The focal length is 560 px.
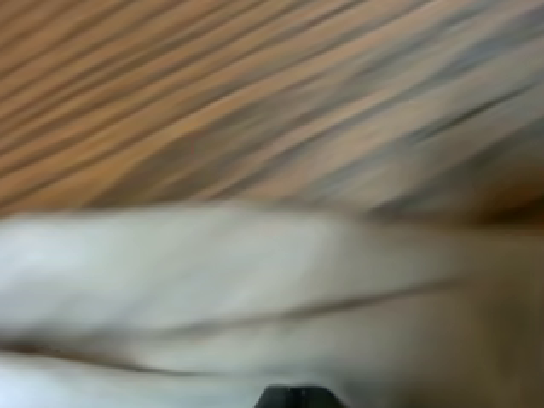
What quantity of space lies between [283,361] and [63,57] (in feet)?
0.26

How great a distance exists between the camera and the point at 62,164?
0.12m

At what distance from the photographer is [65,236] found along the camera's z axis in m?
0.13

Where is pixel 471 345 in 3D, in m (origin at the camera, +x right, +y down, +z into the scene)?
(0.035, 0.025, 0.096)

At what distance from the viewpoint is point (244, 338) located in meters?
0.11

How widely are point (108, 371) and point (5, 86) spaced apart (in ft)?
0.23

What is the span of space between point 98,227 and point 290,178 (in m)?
0.05

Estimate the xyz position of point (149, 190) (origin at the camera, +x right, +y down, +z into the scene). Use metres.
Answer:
(-0.025, -0.003, 0.115)

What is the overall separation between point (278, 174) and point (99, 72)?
0.152 feet

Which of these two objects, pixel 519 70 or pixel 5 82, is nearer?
pixel 519 70

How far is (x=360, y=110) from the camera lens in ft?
0.32

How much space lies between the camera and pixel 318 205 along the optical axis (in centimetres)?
10.3

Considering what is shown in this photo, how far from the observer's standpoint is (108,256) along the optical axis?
126 millimetres

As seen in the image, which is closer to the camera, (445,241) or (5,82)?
(445,241)

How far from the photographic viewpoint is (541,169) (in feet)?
0.29

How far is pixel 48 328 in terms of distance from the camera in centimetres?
13.3

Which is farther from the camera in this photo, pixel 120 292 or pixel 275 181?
pixel 120 292

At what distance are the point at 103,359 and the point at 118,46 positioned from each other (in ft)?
0.23

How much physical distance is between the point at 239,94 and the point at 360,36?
25mm

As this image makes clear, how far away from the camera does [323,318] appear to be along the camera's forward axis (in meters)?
0.11

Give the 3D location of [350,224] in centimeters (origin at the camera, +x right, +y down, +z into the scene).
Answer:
(1.5, 0.4, 10.3)
